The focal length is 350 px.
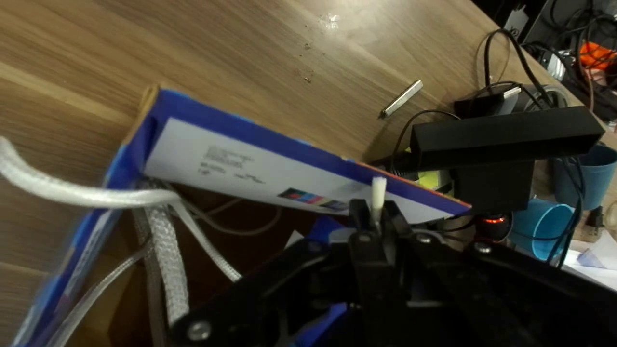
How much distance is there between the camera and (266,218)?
1.299ft

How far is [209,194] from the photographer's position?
0.362m

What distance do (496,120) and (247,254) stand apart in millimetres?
312

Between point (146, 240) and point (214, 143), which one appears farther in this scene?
point (146, 240)

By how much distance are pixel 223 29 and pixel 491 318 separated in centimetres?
32.6

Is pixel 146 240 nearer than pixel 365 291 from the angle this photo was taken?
No

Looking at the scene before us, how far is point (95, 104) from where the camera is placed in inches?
12.17

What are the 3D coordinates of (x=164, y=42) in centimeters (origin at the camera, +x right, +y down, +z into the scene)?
(-13.0, -11.9, 31.6)

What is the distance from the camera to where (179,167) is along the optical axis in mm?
148

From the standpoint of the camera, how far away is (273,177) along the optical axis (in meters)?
0.157

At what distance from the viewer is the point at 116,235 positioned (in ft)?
1.111

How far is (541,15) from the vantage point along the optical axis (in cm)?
71.4

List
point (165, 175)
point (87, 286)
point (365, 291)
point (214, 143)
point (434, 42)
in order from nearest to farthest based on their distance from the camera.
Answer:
point (365, 291)
point (214, 143)
point (165, 175)
point (87, 286)
point (434, 42)

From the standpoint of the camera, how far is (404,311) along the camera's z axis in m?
0.085

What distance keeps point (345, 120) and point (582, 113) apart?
0.814ft

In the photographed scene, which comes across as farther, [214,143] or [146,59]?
[146,59]

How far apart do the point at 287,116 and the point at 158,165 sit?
23.9 centimetres

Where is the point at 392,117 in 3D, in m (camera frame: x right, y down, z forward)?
(0.100, -0.070, 0.424)

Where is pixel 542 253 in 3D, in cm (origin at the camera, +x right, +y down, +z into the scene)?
(30.4, 10.2, 46.2)

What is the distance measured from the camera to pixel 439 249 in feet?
0.398

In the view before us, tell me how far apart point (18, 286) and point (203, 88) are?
0.814 feet

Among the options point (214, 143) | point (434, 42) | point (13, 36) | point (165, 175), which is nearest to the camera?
point (214, 143)

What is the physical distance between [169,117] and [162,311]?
30.2 cm
